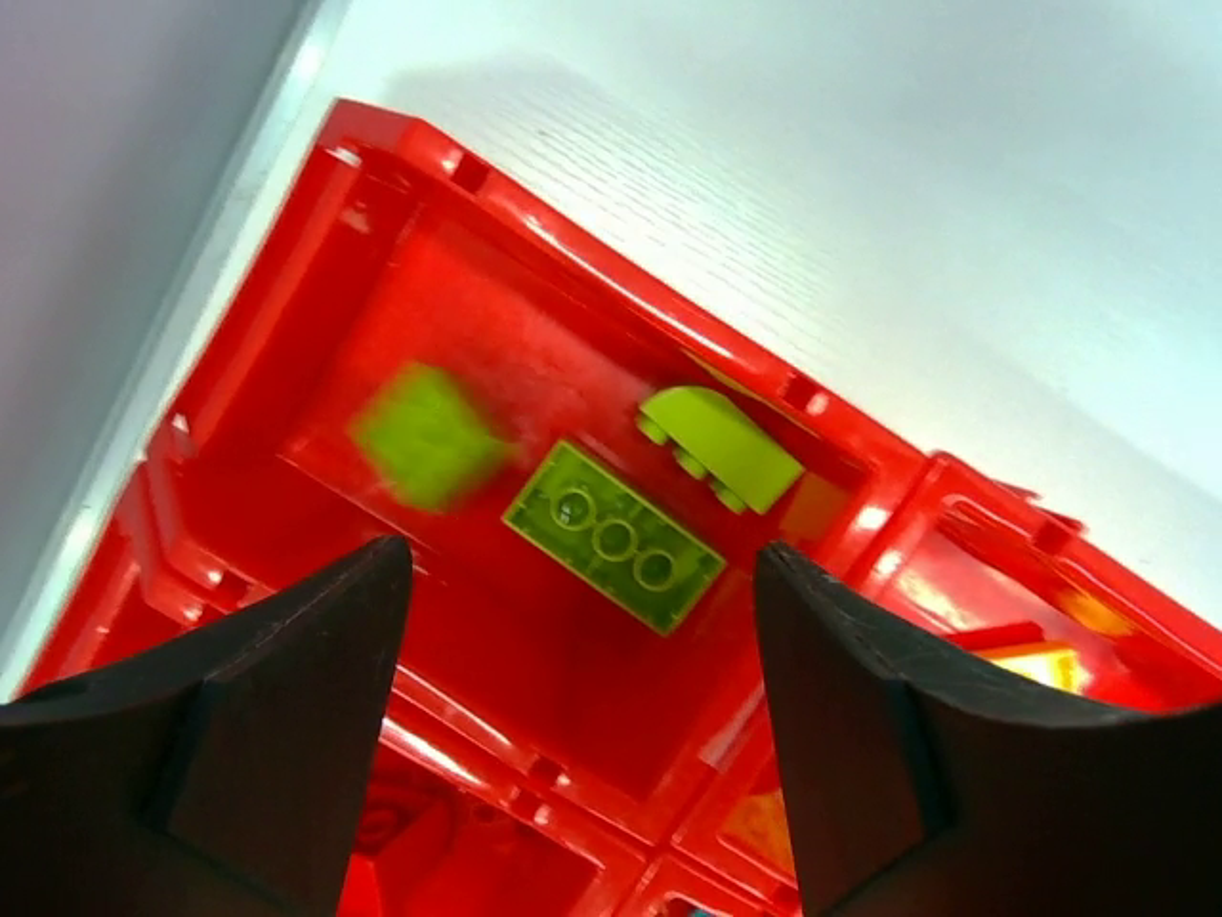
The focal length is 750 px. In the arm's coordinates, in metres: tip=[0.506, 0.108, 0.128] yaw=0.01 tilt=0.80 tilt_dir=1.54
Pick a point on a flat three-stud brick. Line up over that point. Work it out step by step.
Flat three-stud brick: at (613, 535)
Spot straight below the gripper: (575, 501)
Gap right in the image ≈ 0.012 m
Gap up in the image ≈ -0.011 m
Image right, in the arm's axes = (cos(yaw), sin(yaw)) = (cos(0.01), sin(0.01)) = (1.000, 0.010)
Image up, in the arm's axes = (-sin(yaw), cos(yaw)) = (-0.010, 1.000)
Move = gap right * image right + gap up * image up = 0.012 * (1.000, 0.010) + (-0.011) * (-0.010, 1.000) = (0.012, -0.011) m
Goal = tip + move = (0.506, 0.108) + (0.012, -0.011) = (0.518, 0.097) m
Length of the move = sqrt(0.012^2 + (-0.011)^2) = 0.016 m
Lined up already (within 0.02 m)? 0.016 < 0.02, so yes
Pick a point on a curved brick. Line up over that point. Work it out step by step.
Curved brick: at (720, 444)
Spot straight below the gripper: (575, 501)
Gap right in the image ≈ 0.042 m
Gap up in the image ≈ 0.019 m
Image right, in the arm's axes = (cos(yaw), sin(yaw)) = (cos(0.01), sin(0.01)) = (1.000, 0.010)
Image up, in the arm's axes = (-sin(yaw), cos(yaw)) = (-0.010, 1.000)
Move = gap right * image right + gap up * image up = 0.042 * (1.000, 0.010) + 0.019 * (-0.010, 1.000) = (0.042, 0.019) m
Goal = tip + move = (0.506, 0.108) + (0.042, 0.019) = (0.548, 0.127) m
Length of the move = sqrt(0.042^2 + 0.019^2) = 0.046 m
Lined up already (within 0.02 m)? 0.046 >= 0.02, so no
